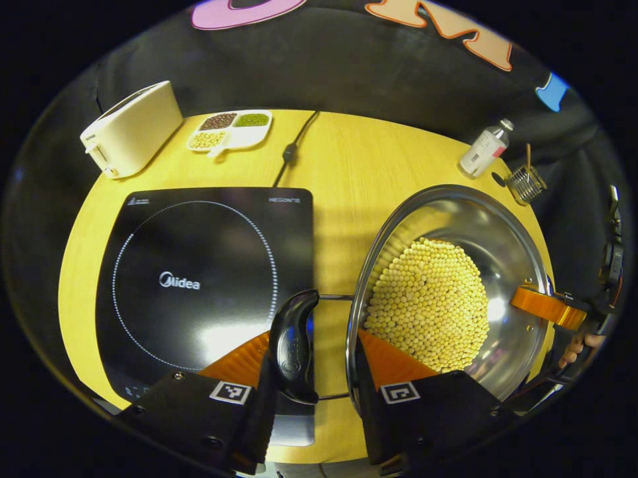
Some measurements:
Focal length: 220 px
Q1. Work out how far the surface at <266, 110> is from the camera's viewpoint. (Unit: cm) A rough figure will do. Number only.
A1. 38

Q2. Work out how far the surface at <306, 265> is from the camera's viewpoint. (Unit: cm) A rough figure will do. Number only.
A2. 20

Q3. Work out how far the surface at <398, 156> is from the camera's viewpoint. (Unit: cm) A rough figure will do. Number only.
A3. 37

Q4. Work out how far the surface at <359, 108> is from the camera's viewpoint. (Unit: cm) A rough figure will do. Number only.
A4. 41

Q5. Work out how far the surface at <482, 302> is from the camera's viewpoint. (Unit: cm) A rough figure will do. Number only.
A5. 19

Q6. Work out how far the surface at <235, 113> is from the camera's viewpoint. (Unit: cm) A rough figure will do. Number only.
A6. 37

